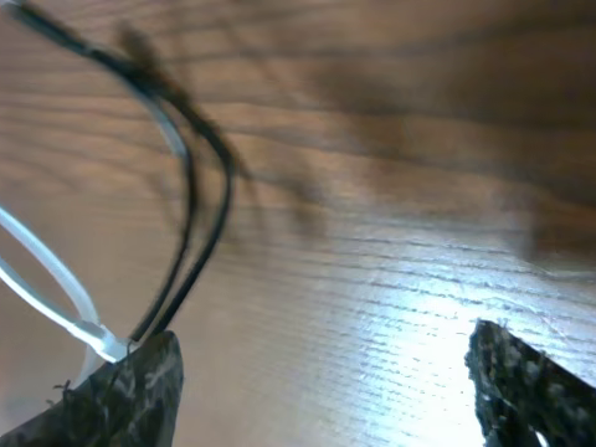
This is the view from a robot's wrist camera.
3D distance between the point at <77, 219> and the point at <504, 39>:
24.3 cm
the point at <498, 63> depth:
10.8 cm
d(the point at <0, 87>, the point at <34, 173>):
6.4 cm
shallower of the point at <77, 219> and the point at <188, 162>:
the point at <188, 162>
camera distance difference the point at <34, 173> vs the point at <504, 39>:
16.6 cm
